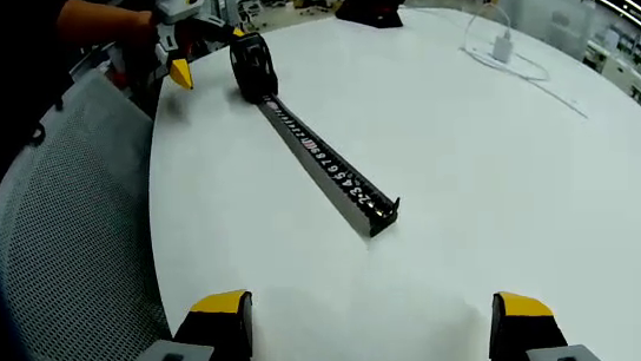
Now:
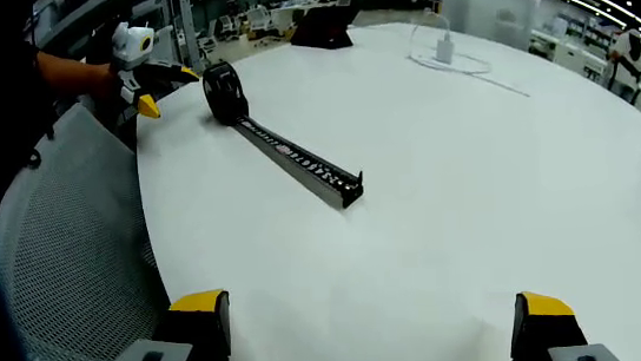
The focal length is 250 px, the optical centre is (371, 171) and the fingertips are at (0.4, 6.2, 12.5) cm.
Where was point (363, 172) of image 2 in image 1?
[400, 198]
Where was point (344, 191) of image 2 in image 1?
[374, 217]
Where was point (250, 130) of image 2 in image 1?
[275, 113]
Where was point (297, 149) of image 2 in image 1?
[325, 148]
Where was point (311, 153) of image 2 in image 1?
[341, 158]
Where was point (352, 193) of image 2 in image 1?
[383, 220]
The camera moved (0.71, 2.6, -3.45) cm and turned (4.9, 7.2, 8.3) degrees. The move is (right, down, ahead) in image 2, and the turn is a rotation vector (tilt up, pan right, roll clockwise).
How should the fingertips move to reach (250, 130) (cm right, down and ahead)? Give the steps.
In image 1: (275, 113)
Lens distortion: too large to triangulate
Estimated depth: about 28.5 cm
Right of the camera: about -15.3 cm
Down from the camera: about -5.2 cm
From the fingertips = (right, down, depth) - fingertips = (-15.3, -5.2, 28.5) - (0.4, 6.2, 12.5) = (-15.7, -11.4, 16.0) cm
Would the fingertips close on that exact spot? no
